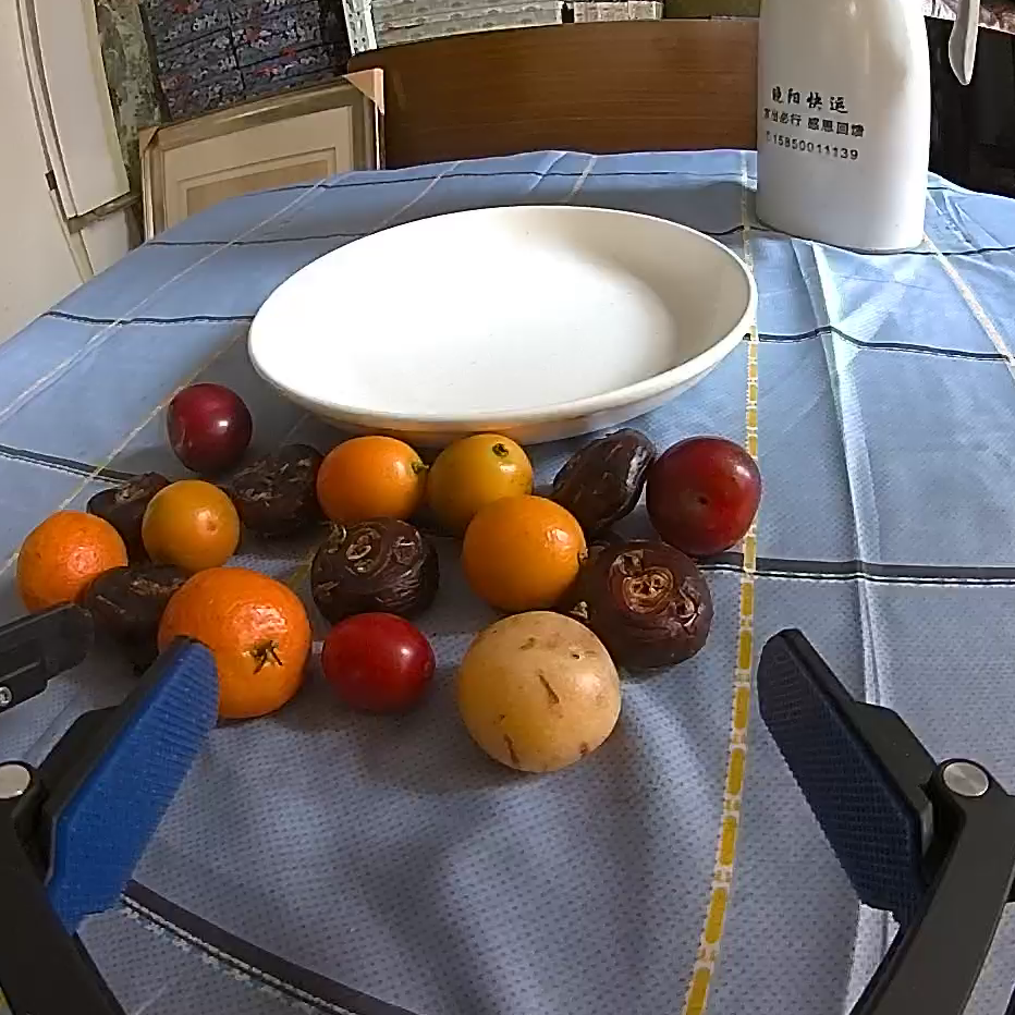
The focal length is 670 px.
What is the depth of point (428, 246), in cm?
42.9
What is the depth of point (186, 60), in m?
1.352
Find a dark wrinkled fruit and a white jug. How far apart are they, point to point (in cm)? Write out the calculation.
Dark wrinkled fruit: pixel (376, 565), depth ~ 20.6 cm
White jug: pixel (842, 98), depth ~ 36.6 cm
Gap in the image plane ~ 38.8 cm
Depth gap = 36.6 - 20.6 = 16.0 cm
Distance = sqrt(gap in the image plane**2 + depth gap**2) = sqrt(38.8**2 + 16.0**2) = 42.0 cm
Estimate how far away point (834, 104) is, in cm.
37.1
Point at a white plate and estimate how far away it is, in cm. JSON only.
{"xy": [527, 319], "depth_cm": 36.1}
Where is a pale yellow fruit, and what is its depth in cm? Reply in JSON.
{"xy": [539, 688], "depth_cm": 15.3}
